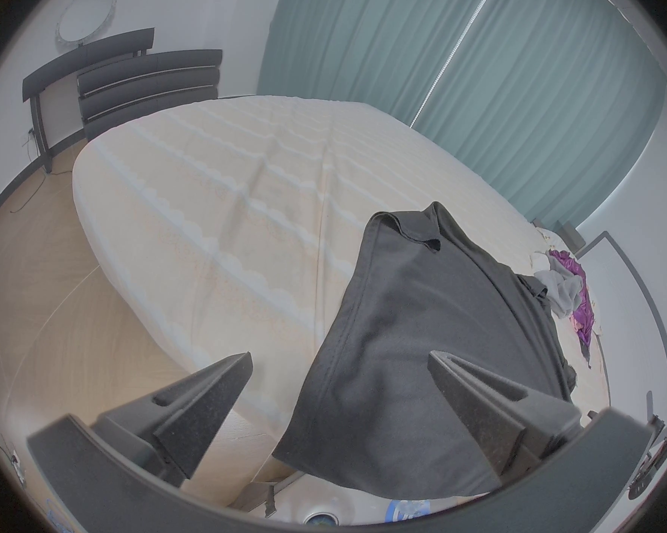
Operator: Between the point at column 185, row 253 and the point at column 342, row 169, which is nearer the lens? Answer in a sentence.
Robot: In the depth comparison of the point at column 342, row 169 and the point at column 185, row 253, the closer one is the point at column 185, row 253.
Operator: I want to know how far the point at column 423, row 129 is from the point at column 246, row 210. (in centimetres) Answer in a sentence.
Robot: Going straight from the point at column 423, row 129 to the point at column 246, row 210 covers 159.4 cm.
Operator: Is the point at column 246, row 210 more in the foreground than the point at column 423, row 129?
Robot: yes
Operator: does the point at column 394, row 91 exceed 59 cm in distance from the camera
Robot: yes
Operator: So how far away from us is the point at column 192, row 216 in this picture? (in centimetres) Answer in a sentence.
Robot: The distance from the camera to the point at column 192, row 216 is 16.8 cm.
Operator: how far away is the point at column 342, row 169 from the point at column 185, row 253
(in centimetres) Answer in a sentence.
Robot: The point at column 185, row 253 and the point at column 342, row 169 are 26.9 cm apart.
